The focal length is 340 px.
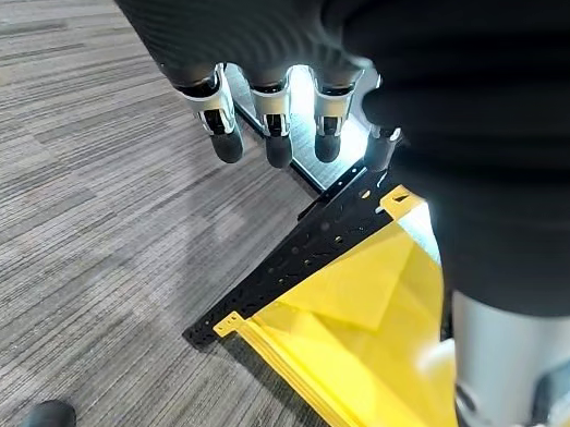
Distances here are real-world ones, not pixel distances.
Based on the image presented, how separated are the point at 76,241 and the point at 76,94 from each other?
0.37 metres

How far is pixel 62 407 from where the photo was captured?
1.561 ft

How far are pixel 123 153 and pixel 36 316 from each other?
1.235 ft

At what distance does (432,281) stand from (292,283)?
50.3cm

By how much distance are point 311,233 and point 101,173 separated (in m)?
0.56

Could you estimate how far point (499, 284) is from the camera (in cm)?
5.9

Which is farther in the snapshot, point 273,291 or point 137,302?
point 137,302

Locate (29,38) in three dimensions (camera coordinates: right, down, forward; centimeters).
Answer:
(-57.3, -39.1, 81.2)

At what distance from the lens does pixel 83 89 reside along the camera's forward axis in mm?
809

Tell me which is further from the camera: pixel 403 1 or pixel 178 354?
pixel 178 354

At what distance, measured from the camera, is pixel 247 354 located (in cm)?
65.7

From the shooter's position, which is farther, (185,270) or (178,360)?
(185,270)

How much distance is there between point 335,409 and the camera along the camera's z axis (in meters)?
0.46

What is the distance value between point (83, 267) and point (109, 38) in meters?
0.65

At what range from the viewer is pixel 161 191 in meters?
0.77

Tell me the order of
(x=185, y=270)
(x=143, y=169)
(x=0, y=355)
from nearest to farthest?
(x=0, y=355), (x=185, y=270), (x=143, y=169)

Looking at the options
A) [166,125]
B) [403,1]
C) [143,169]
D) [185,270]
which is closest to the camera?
[403,1]

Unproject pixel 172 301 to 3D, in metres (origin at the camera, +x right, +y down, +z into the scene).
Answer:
(-0.214, 0.168, 0.643)

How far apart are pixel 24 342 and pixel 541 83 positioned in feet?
2.17

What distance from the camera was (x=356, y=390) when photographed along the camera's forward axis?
1.616ft

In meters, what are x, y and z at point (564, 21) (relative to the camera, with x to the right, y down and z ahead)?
(0.035, -0.024, 0.043)

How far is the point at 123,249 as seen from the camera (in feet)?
2.14

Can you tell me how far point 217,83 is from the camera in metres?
0.13
